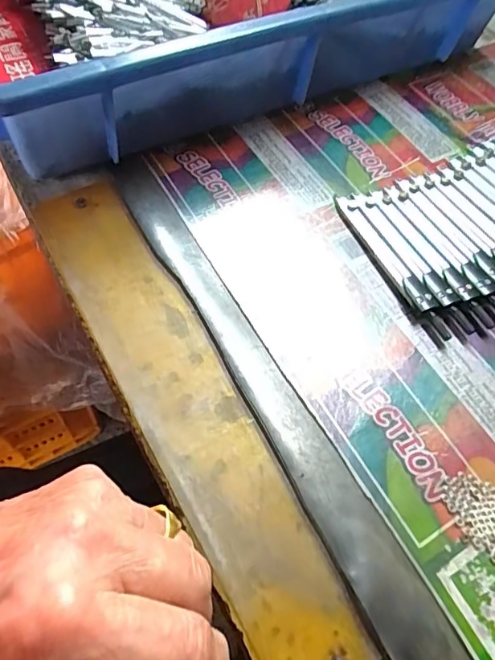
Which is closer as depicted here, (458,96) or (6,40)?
(6,40)

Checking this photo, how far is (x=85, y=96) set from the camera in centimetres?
24.8

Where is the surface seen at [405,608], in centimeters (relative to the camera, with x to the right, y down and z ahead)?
(6.3, 11.2, 21.3)

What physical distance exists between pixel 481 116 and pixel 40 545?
1.362 ft

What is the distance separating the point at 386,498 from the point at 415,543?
2.0 cm

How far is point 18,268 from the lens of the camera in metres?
0.46

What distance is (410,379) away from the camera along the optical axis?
269mm

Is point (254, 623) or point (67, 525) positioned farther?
point (254, 623)

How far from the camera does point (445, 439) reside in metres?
0.26

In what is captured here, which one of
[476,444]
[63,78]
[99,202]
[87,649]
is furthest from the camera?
[99,202]

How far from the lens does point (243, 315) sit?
0.895 ft

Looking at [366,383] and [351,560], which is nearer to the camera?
[351,560]

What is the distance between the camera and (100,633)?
129 millimetres

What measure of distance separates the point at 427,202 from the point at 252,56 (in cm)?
15.0

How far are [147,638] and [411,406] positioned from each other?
0.17 m

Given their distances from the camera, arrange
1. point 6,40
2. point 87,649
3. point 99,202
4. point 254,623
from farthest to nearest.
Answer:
point 6,40 → point 99,202 → point 254,623 → point 87,649

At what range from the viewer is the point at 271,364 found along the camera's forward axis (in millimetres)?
259

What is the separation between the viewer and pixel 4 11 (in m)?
0.38

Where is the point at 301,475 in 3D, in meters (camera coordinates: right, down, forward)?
(0.024, 0.066, 0.231)

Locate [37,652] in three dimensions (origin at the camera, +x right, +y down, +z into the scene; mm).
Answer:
(-53, 80, 123)

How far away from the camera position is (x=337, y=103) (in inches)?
14.67

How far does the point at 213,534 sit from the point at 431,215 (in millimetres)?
239

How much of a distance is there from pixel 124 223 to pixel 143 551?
197mm
